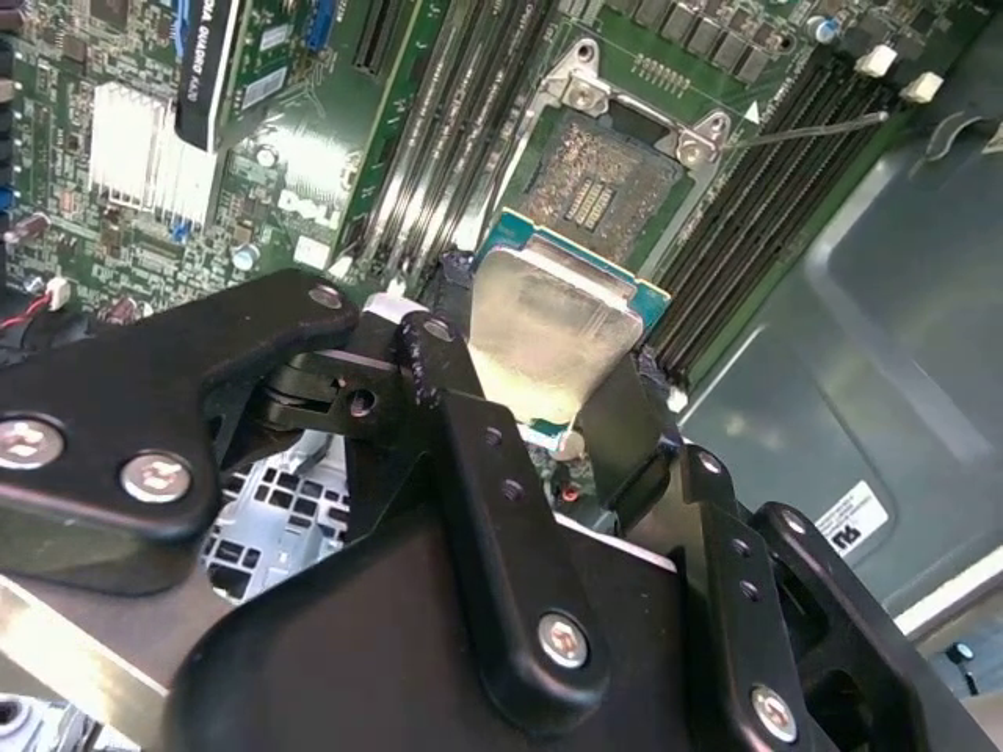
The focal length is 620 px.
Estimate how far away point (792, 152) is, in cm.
23.2
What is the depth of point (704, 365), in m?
0.288
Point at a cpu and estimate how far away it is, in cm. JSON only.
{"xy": [552, 323], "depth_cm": 14.4}
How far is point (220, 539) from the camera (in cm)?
29.6
